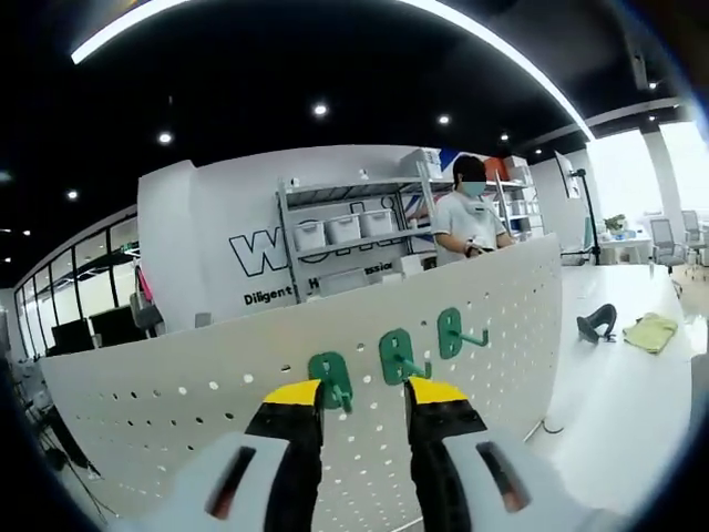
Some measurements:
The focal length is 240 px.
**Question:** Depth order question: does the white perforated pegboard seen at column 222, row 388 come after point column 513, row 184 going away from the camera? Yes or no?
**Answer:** no

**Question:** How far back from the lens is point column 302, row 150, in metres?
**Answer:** ~2.515 metres

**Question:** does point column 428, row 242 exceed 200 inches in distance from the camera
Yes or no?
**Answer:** no

